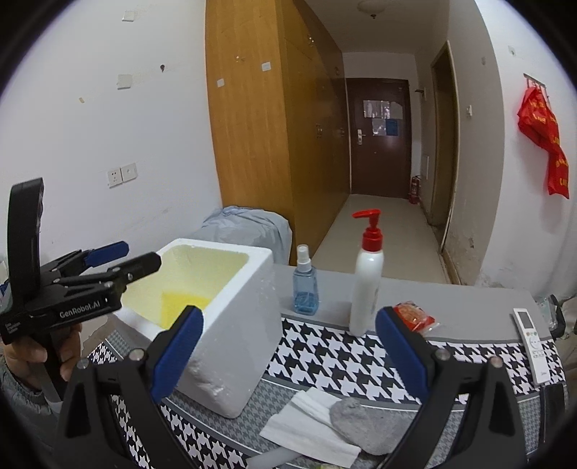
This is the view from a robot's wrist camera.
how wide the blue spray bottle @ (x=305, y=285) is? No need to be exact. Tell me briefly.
Around 4 cm across.
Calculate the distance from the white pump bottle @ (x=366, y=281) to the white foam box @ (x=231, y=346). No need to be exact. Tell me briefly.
Just about 18 cm.
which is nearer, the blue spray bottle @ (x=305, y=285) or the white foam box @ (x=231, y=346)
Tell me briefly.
The white foam box, it seems.
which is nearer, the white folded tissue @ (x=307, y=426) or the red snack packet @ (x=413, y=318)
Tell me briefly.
Should be the white folded tissue.
